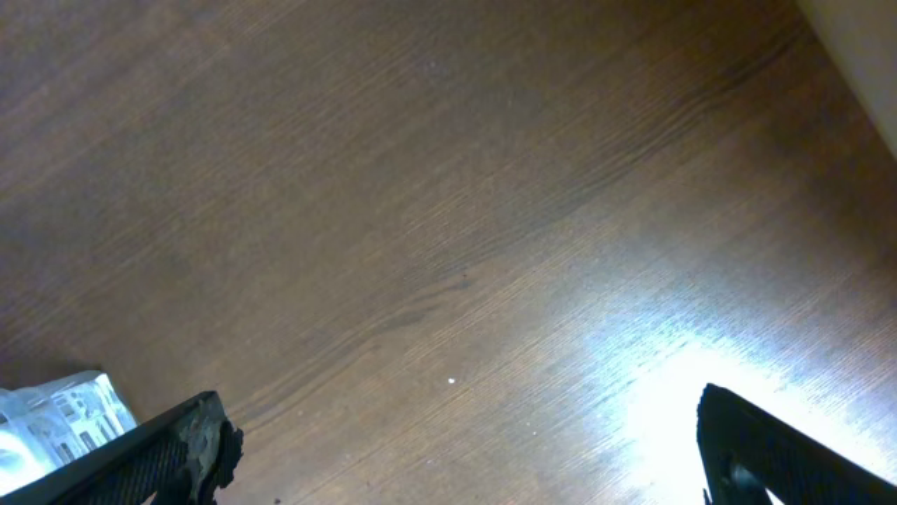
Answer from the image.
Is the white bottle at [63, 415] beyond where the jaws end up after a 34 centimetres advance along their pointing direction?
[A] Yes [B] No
[B]
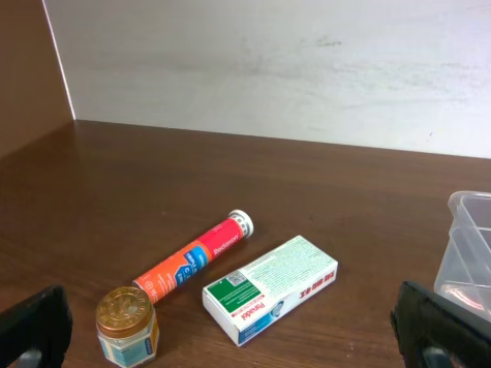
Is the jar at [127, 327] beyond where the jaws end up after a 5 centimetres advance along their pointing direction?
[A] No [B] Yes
[B]
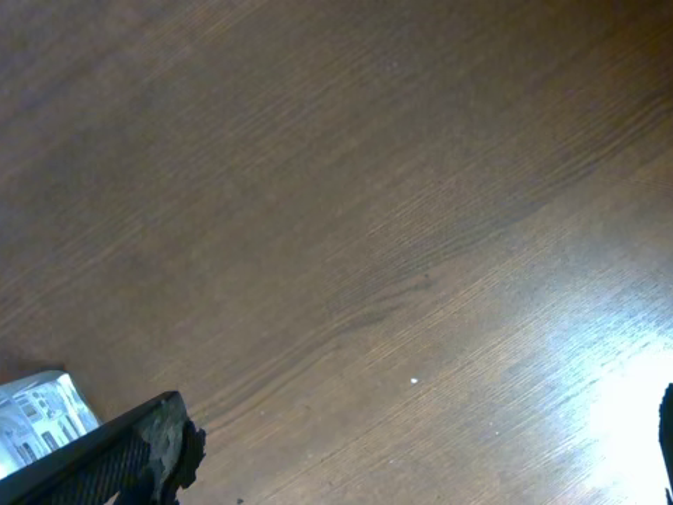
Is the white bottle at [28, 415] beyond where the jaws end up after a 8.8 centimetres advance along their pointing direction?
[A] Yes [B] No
[A]
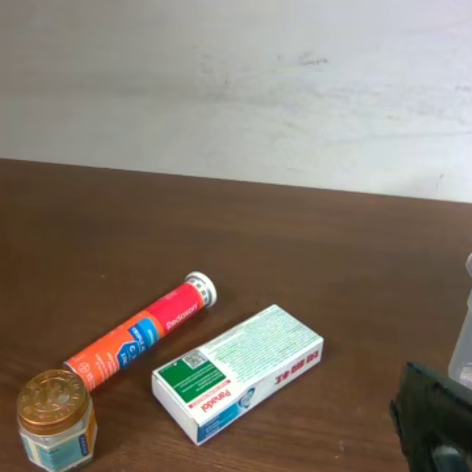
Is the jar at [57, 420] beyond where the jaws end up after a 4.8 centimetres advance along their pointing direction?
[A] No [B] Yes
[B]
